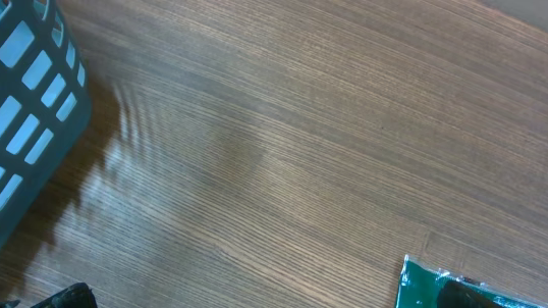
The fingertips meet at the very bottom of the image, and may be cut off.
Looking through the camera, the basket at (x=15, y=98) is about one hundred eighty-six millimetres away.
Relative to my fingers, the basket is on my left.
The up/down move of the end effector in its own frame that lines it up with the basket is thirty-four millimetres up.
